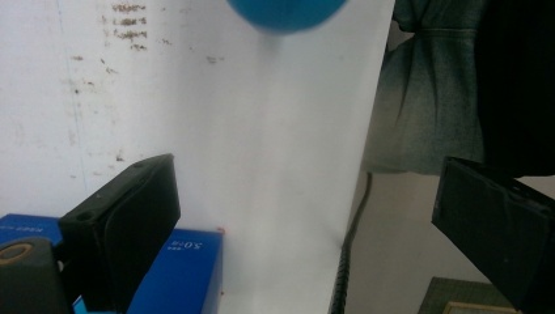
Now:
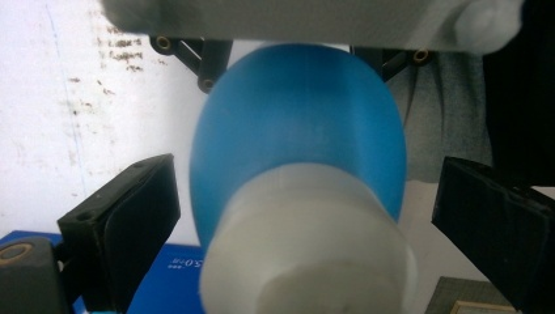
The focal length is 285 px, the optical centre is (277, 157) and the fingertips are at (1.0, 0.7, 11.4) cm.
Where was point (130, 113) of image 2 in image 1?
[132, 92]
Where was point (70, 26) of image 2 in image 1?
[75, 3]
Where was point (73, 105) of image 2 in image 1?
[76, 84]
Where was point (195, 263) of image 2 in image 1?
[194, 245]
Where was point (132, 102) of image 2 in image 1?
[135, 82]
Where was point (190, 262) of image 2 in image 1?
[189, 244]
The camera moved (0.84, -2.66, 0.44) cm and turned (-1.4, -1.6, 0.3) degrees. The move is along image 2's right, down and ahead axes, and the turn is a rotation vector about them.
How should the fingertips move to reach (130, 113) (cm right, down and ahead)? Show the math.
Match in image 1: (132, 92)
Lens distortion: small
With the camera's turn undone = (132, 92) rotated by (1.4, 1.6, -0.3) degrees = (141, 86)
Disparity in y = 86 − 113 = -27 px
Pixels from centre = 86 − 157 = -71 px
Depth = (focal length × move down − pixels from centre × move ahead) ÷ disparity = (285 × (-2.66) − (-71) × 0.44) ÷ (-27) = (-758.1 − (-31.24)) ÷ (-27) = -726.86 ÷ (-27) = 26.9 cm
Right of the camera = (x − centre x) × depth ÷ focal length = (130 − 277) × 26.9 ÷ 285 = -13.9 cm
Down from the camera = (y − centre y) × depth ÷ focal length = (113 − 157) × 26.9 ÷ 285 = -4.2 cm
From the fingertips = (right, down, depth) − fingertips = (-13.9, -4.2, 26.9) − (1.0, 0.7, 11.4) = (-14.9, -4.9, 15.5) cm
Would closing now pinch that exact spot? no
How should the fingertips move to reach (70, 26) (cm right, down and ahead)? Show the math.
Match in image 1: (75, 3)
Lens distortion: small
With the camera's turn undone = (75, 3) rotated by (1.4, 1.6, -0.3) degrees = (83, -2)
Disparity in y = -2 − 26 = -28 px
Pixels from centre = -2 − 157 = -159 px
Depth = (focal length × move down − pixels from centre × move ahead) ÷ disparity = (285 × (-2.66) − (-159) × 0.44) ÷ (-28) = (-758.1 − (-69.96)) ÷ (-28) = -688.14 ÷ (-28) = 24.6 cm
Right of the camera ≈ -18.1 cm
Down from the camera ≈ -11.4 cm
From the fingertips = (right, down, depth) − fingertips = (-18.1, -11.4, 24.6) − (1.0, 0.7, 11.4) = (-19.1, -12.1, 13.2) cm
Would closing now pinch that exact spot? no
